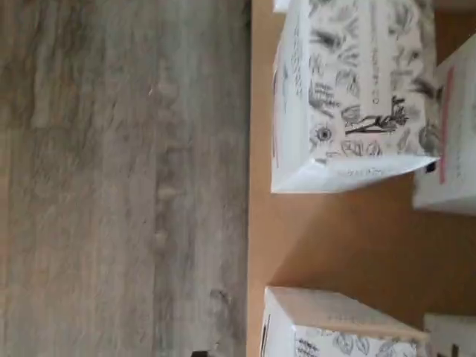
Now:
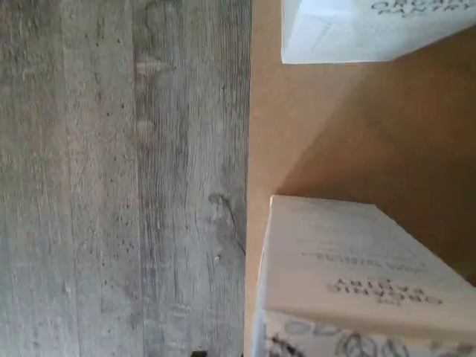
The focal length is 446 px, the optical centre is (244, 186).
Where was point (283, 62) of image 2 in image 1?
[271, 191]
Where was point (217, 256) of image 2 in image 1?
[216, 343]
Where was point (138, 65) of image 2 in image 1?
[159, 191]
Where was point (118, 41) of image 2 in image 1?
[145, 174]
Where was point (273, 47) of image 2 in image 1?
[264, 182]
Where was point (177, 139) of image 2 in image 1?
[186, 246]
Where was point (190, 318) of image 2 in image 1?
out of view
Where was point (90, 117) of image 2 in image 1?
[118, 230]
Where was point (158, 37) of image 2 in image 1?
[175, 171]
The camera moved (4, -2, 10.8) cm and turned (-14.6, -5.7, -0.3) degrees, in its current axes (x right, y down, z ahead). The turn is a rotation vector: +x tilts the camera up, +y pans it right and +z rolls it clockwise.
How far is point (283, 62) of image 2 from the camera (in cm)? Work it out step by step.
Match in image 1: (271, 191)
Lens distortion: small
Without the rotation = (271, 191) rotated by (14.6, 5.7, 0.3) degrees = (318, 75)
Shift in x = 318 − 283 = 35 px
Pixels from centre = 318 − 244 = 74 px
Depth = (focal length × move right − pixels from centre × move ahead) / shift = (446 × 4 − 74 × 10.8) / 35 = (1784 − 799.2) / 35 = 984.8 / 35 = 28.1 cm
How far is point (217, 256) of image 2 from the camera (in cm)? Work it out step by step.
Match in image 1: (216, 343)
Lens distortion: small
Without the rotation = (216, 343) rotated by (14.6, 5.7, 0.3) degrees = (260, 223)
Shift in x = 260 − 217 = 43 px
Pixels from centre = 260 − 244 = 16 px
Depth = (focal length × move right − pixels from centre × move ahead) / shift = (446 × 4 − 16 × 10.8) / 43 = (1784 − 172.8) / 43 = 1611.2 / 43 = 37.5 cm
